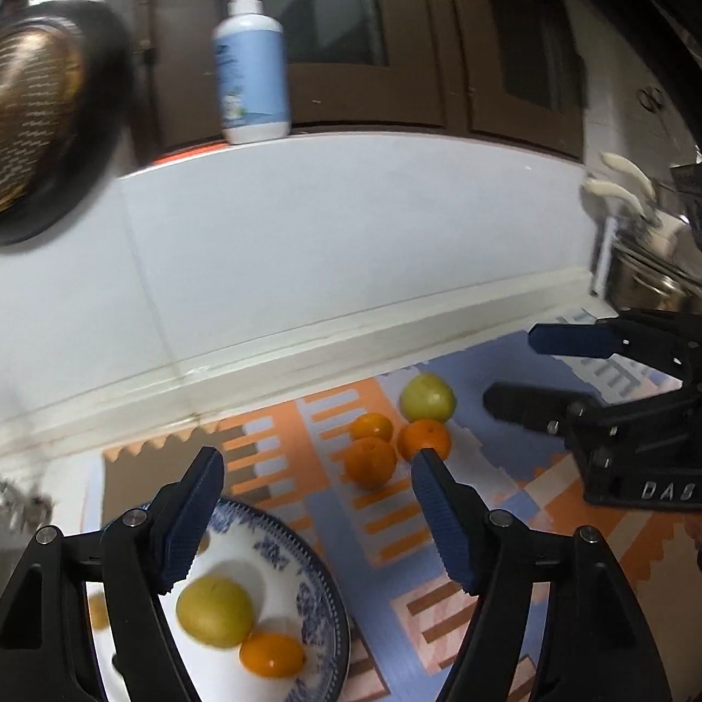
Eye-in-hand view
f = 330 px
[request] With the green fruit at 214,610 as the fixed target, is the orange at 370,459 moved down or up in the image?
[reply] down
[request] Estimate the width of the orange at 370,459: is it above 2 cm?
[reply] yes
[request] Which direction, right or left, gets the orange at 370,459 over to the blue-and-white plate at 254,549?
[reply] left
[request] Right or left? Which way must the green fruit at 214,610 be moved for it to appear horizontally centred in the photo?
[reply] right
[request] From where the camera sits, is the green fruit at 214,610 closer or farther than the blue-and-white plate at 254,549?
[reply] closer
